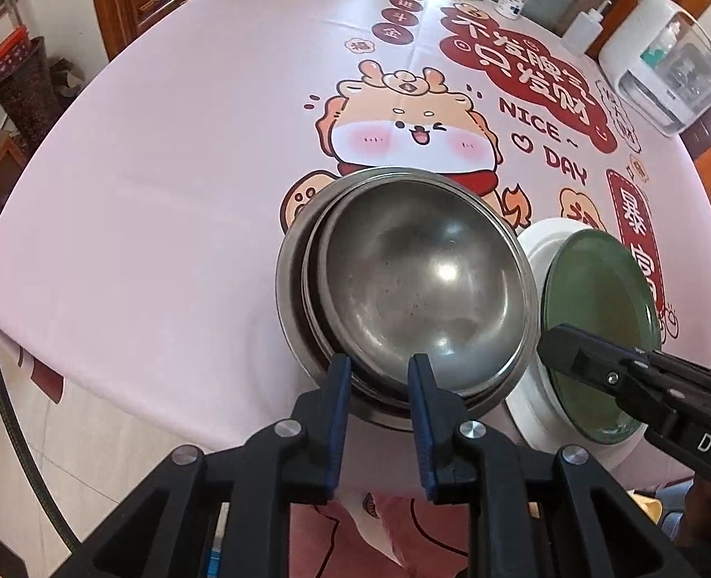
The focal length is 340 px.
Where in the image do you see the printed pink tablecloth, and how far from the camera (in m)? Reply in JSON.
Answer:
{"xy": [155, 181], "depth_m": 0.220}

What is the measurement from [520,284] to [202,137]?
25.8 cm

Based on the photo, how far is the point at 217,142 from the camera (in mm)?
241

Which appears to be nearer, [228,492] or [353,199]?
[228,492]

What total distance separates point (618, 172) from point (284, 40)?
47.8cm

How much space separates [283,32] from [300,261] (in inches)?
13.28

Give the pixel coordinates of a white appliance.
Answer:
[662,66]

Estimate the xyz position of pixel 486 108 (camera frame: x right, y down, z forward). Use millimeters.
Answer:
(147, -204, 324)

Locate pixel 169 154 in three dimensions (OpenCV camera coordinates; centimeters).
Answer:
(-15.2, -10.7, 23.0)

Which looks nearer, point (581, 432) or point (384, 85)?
point (581, 432)

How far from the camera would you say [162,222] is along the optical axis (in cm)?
21.2

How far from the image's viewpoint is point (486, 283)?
0.160m

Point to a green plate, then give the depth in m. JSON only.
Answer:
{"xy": [596, 308], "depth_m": 0.233}

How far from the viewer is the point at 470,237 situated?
0.166m

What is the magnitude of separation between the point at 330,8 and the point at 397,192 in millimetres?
391

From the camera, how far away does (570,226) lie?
0.261m

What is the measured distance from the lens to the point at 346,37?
32.4 cm

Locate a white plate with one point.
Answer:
(532, 258)

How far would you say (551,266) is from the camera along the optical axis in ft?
0.681

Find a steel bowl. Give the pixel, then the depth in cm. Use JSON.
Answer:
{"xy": [420, 285], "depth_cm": 15.8}

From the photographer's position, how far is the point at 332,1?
358 millimetres

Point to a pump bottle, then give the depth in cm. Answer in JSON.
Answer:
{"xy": [586, 27], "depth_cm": 42.6}

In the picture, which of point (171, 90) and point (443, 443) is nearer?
point (443, 443)
